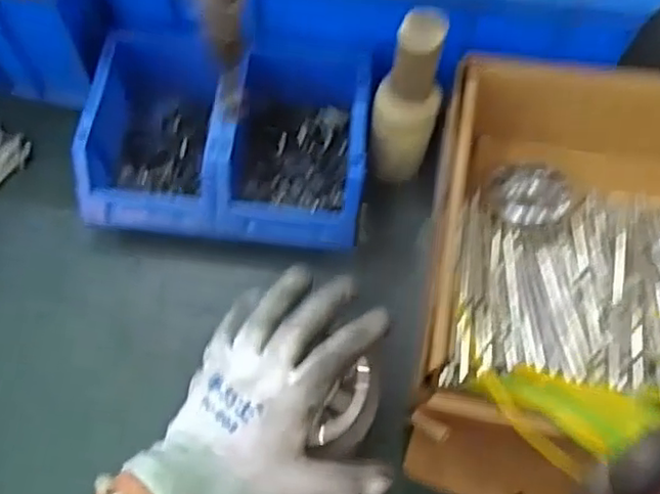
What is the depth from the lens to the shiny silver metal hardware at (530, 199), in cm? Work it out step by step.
Opposite edges: (486, 196), (574, 196)
True span parallel to the image plane ≈ 6.9 cm
Span in pixels = 574 - 486 = 88 px
Focal length ≈ 660 px
Distance from the camera = focal length * true span / span in pixels = 660 * 6.9 / 88 = 51.8 cm
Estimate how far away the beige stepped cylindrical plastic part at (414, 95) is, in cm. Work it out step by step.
Opposite edges: (432, 9), (388, 183)
True span parallel to the image plane ≈ 13.2 cm
Span in pixels = sqrt((432 - 388)^2 + (183 - 9)^2) = 179 px
Distance from the camera = focal length * true span / span in pixels = 660 * 13.2 / 179 = 48.7 cm
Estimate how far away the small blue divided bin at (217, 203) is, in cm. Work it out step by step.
Opposite edges: (76, 129), (367, 157)
True span parallel to the image plane ≈ 23.8 cm
Span in pixels = sqrt((367 - 76)^2 + (157 - 129)^2) = 292 px
Distance from the camera = focal length * true span / span in pixels = 660 * 23.8 / 292 = 53.8 cm
